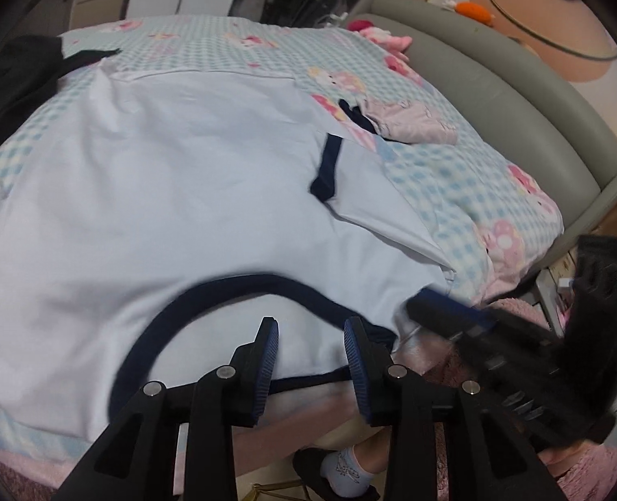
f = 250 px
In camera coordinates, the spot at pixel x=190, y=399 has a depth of 6.7 cm.
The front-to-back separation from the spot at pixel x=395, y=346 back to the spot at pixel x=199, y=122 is 6.1 cm.
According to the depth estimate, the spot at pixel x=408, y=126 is 37.8 cm from the camera.
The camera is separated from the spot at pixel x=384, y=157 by 31.9 cm.
